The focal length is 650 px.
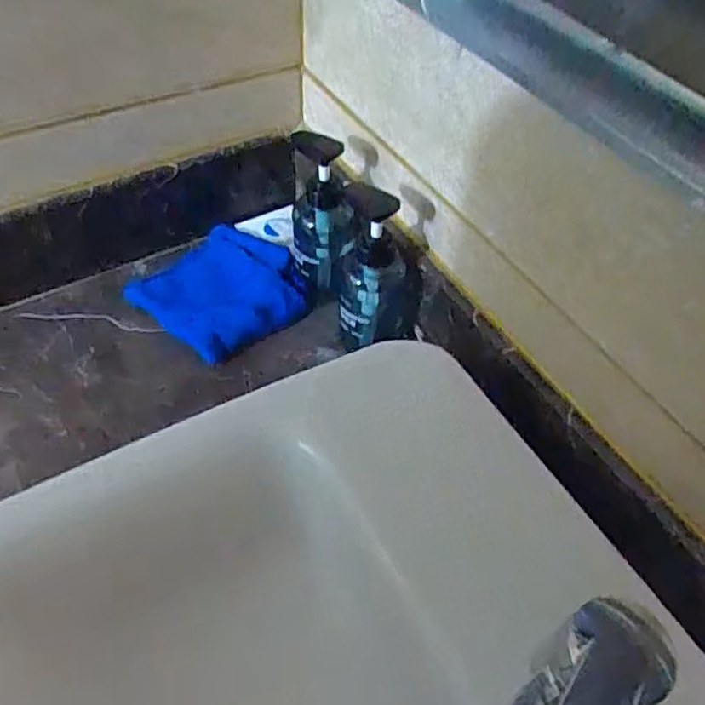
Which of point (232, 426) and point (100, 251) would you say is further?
point (100, 251)

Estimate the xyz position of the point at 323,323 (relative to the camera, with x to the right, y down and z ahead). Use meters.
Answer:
(-0.030, -0.030, 0.663)

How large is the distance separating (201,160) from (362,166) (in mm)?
193

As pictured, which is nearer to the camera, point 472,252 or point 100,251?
point 472,252

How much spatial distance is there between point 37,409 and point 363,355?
326mm

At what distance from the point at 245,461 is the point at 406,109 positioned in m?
0.330

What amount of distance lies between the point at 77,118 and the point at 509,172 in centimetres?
41.5

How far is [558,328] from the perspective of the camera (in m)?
0.485

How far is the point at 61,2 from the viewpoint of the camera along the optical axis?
573mm

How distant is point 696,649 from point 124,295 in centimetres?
59.3

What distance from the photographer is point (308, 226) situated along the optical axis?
658mm

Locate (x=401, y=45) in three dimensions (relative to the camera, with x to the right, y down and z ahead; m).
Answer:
(0.039, -0.243, 0.515)

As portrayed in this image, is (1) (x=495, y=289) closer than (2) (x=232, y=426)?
No

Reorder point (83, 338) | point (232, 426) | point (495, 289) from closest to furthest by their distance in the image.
point (232, 426) < point (495, 289) < point (83, 338)

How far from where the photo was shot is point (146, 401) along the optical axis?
24.83 inches

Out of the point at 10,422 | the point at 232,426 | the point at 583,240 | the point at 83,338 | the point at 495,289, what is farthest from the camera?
the point at 83,338

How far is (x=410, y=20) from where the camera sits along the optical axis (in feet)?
1.570

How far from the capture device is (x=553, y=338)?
1.617 ft

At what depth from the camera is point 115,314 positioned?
0.689m

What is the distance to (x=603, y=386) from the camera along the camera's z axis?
1.536 feet

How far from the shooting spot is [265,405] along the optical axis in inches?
19.42

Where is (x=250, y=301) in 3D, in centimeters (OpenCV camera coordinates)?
(-10.3, -5.1, 65.9)

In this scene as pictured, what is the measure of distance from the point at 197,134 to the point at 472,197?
33.4cm
